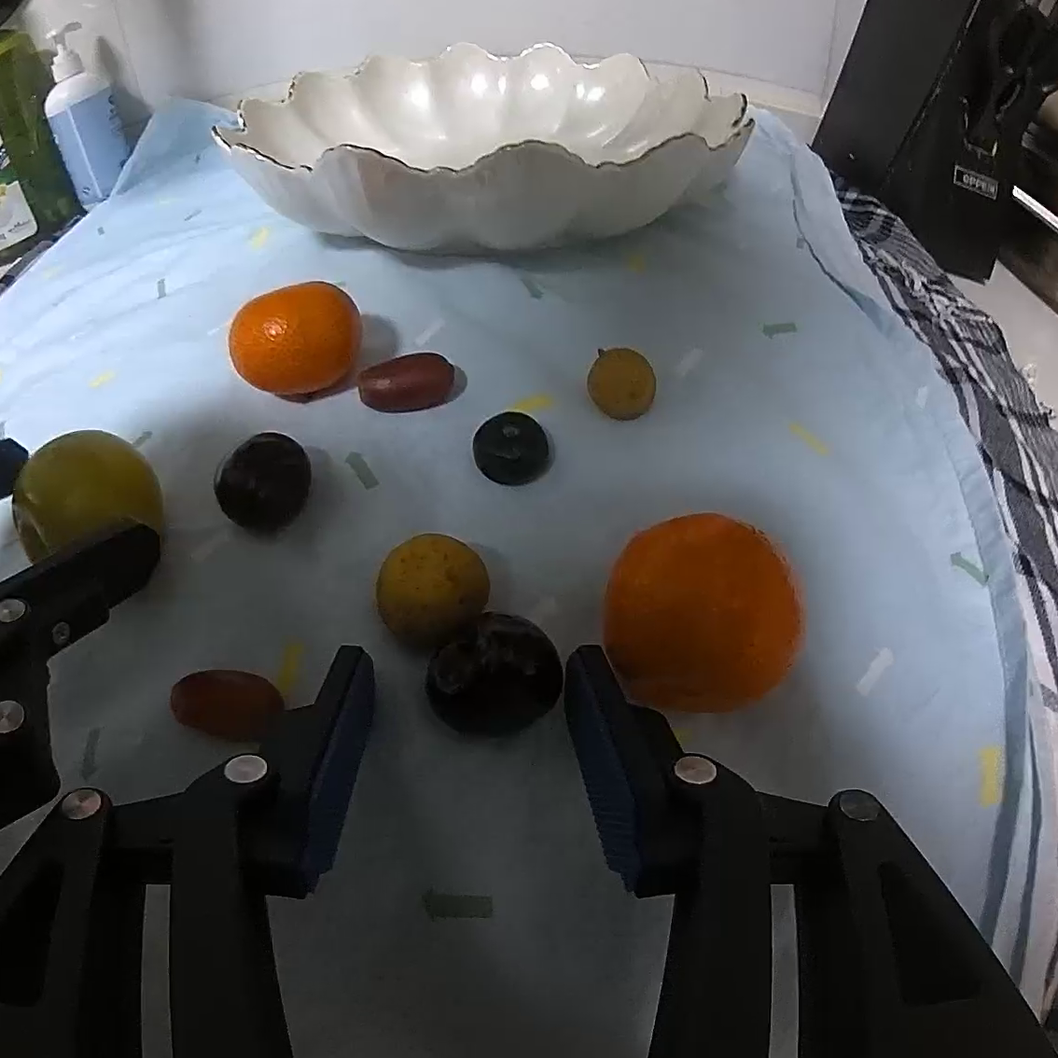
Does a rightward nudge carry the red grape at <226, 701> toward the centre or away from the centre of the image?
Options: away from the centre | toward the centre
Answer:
toward the centre
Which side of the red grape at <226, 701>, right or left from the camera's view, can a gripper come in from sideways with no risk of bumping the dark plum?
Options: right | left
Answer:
left
